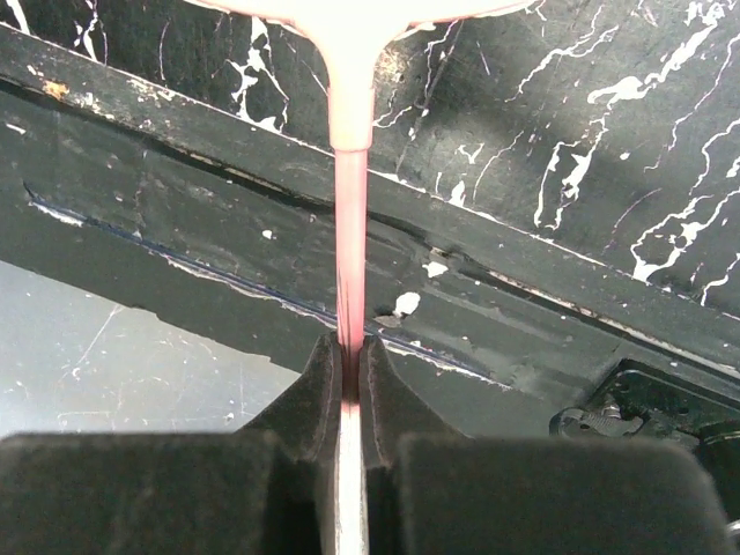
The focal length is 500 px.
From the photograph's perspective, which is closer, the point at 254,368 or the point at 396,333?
the point at 396,333

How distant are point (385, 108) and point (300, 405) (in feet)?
0.581

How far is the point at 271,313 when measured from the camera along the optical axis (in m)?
0.315

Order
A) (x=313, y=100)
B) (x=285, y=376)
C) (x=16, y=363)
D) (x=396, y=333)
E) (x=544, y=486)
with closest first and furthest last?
(x=544, y=486) < (x=313, y=100) < (x=396, y=333) < (x=285, y=376) < (x=16, y=363)

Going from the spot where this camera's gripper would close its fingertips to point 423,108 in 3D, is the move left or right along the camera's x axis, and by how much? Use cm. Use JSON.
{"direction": "right", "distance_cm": 3.0}

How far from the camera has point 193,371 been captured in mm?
359

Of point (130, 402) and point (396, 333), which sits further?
point (130, 402)

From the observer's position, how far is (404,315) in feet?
0.994

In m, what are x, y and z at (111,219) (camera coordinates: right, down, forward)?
(-0.155, -0.035, 0.295)

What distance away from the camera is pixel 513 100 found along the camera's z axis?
0.734 ft

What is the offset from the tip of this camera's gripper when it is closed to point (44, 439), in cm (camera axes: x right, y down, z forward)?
(-1.7, -1.0, -11.6)

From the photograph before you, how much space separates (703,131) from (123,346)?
1.209 ft

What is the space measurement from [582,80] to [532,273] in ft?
0.331

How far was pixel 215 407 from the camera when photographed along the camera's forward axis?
37.8 cm

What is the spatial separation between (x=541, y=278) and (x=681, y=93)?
107 millimetres

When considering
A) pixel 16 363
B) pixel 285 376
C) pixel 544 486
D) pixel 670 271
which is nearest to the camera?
pixel 544 486

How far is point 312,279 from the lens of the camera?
0.299 meters

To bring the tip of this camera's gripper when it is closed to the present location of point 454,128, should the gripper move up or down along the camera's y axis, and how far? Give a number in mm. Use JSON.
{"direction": "up", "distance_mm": 91}

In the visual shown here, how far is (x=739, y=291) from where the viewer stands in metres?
0.260

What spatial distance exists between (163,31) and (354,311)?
0.184 m

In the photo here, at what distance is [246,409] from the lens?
0.373m

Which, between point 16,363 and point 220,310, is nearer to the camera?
point 220,310

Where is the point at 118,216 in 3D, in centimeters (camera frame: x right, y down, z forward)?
(-15.0, -3.6, 29.4)

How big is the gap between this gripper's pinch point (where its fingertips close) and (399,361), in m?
0.175

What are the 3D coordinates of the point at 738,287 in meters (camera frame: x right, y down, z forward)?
(0.189, 0.005, 0.258)

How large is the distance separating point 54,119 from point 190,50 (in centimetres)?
9.7

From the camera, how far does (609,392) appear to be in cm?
31.1
